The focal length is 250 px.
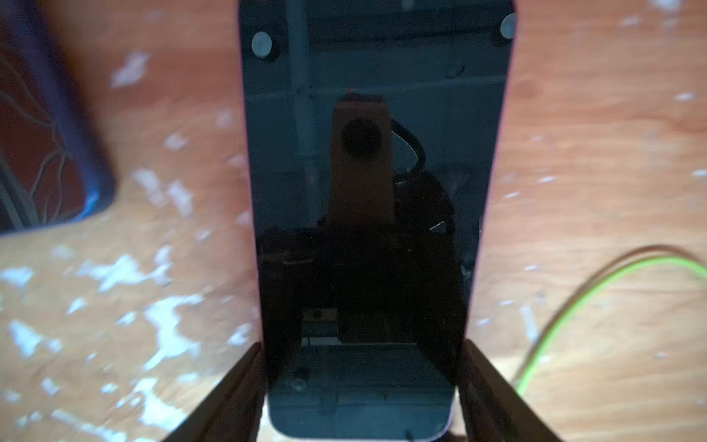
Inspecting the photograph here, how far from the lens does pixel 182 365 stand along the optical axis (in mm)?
94

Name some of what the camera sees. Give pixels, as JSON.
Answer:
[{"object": "phones", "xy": [367, 192]}]

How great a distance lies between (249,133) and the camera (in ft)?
0.236

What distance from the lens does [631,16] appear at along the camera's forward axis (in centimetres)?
7.1

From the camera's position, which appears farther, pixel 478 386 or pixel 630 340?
pixel 630 340

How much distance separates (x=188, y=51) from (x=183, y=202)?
1.61 inches

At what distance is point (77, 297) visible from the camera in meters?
0.085

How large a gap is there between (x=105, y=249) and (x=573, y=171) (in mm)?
156

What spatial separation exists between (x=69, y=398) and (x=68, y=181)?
84 millimetres

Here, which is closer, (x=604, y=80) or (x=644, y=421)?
(x=604, y=80)

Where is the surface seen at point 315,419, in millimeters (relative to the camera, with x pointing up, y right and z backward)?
(-73, -16, -94)

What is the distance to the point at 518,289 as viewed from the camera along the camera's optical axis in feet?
0.309

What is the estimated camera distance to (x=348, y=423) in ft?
0.309

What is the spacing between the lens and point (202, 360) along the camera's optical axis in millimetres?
94

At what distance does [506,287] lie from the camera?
0.094 metres

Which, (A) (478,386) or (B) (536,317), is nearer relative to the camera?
(A) (478,386)

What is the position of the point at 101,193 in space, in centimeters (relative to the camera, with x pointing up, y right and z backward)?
(0.6, -7.7, -7.4)

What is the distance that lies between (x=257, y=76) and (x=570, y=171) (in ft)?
0.336
